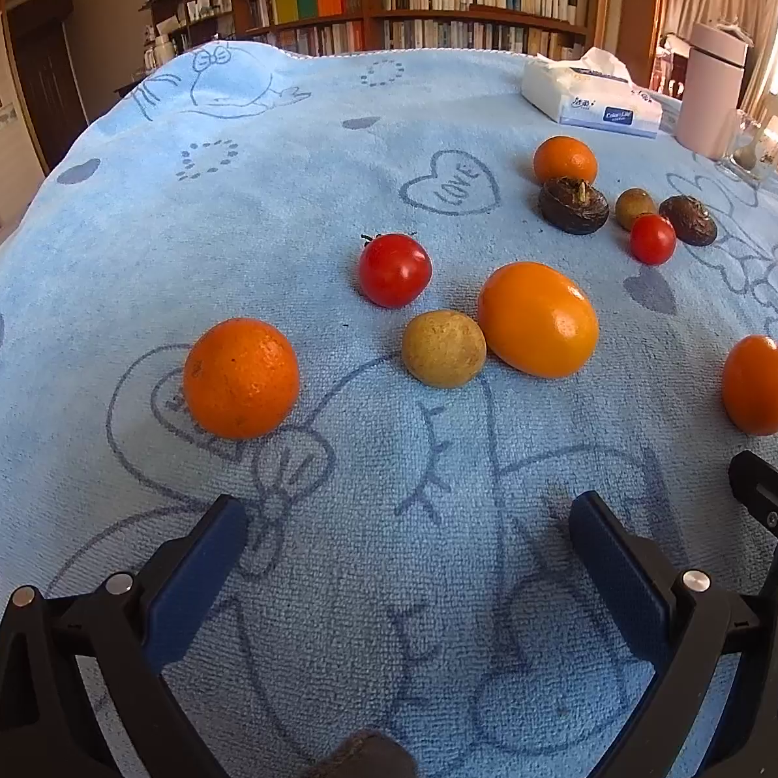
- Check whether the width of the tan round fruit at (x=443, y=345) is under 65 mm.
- Yes
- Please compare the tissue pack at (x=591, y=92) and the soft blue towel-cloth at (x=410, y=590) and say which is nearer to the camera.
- The soft blue towel-cloth, it seems.
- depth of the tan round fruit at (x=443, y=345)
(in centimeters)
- It's 12.1 cm away.
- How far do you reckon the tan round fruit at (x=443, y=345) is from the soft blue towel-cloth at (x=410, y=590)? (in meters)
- Straight line: 0.071 m.
